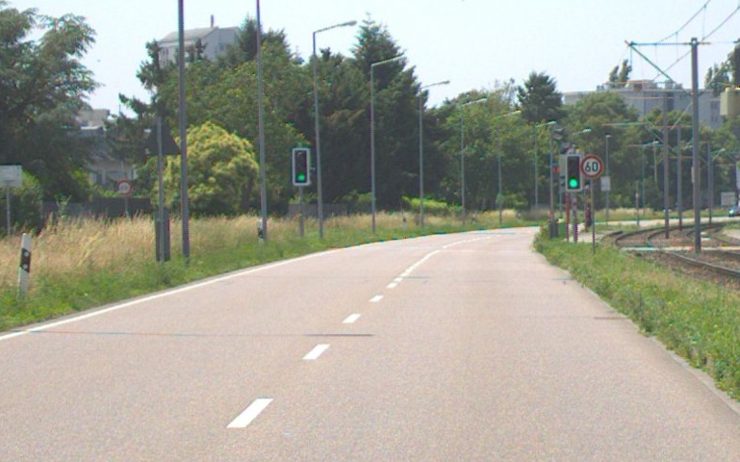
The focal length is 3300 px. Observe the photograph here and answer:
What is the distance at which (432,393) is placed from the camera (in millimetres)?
24098

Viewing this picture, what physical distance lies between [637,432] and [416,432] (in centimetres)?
135

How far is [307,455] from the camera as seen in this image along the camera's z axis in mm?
18421

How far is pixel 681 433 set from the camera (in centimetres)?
1995

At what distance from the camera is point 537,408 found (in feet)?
73.4

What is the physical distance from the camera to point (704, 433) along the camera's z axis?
1993 centimetres

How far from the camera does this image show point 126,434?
1994 cm

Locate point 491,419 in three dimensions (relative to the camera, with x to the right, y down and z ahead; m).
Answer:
(0.79, 1.21, 21.45)

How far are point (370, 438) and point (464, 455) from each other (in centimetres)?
148

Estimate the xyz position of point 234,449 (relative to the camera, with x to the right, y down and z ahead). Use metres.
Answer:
(-0.78, 1.25, 19.06)

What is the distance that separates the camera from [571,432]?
20003 millimetres

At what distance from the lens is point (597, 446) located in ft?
62.7

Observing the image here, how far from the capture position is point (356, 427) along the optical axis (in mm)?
20629

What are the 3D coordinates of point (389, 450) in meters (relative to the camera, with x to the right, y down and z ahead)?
(0.11, 1.25, 18.92)
